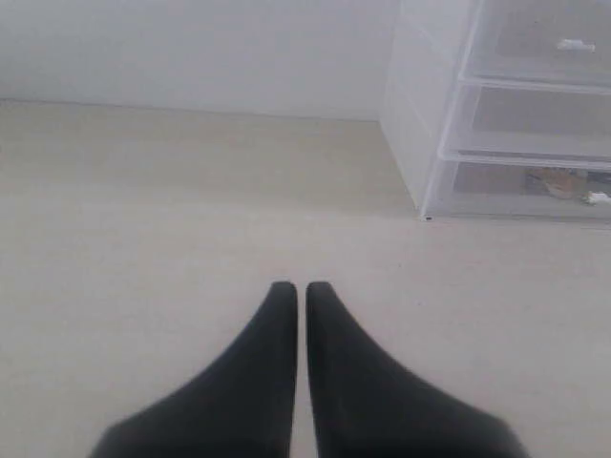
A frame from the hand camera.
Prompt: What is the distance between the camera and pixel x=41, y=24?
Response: 616 millimeters

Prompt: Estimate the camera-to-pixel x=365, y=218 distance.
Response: 487 millimeters

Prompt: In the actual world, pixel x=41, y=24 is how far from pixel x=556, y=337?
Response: 681 millimeters

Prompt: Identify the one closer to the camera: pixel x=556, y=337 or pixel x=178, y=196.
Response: pixel x=556, y=337

